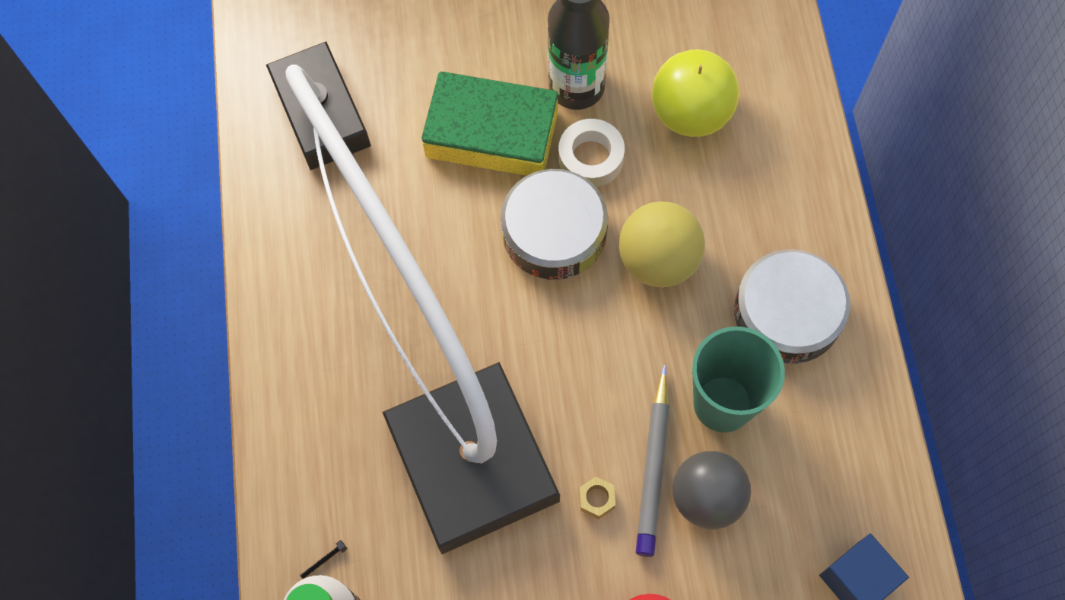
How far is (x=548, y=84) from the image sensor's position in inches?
41.39

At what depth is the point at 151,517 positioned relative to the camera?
1.569m

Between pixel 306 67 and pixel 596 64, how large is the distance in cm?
24.3

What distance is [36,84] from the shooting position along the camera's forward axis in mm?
1416

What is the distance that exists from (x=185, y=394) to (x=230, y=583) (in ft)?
0.843

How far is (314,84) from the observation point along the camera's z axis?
1.011 meters

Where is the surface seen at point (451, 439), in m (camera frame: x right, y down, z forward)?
(-0.060, 0.103, 0.920)

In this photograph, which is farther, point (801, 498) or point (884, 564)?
point (801, 498)

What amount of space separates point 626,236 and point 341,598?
1.121 feet

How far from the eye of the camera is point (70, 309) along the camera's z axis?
4.701ft

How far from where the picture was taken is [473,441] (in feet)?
3.015

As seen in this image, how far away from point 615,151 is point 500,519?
12.40 inches

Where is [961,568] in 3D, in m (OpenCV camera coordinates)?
(0.528, 0.330, 1.528)

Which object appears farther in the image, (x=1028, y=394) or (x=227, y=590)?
(x=227, y=590)

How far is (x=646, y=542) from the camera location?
2.977 ft

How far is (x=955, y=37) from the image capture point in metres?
1.350

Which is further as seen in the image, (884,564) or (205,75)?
(205,75)
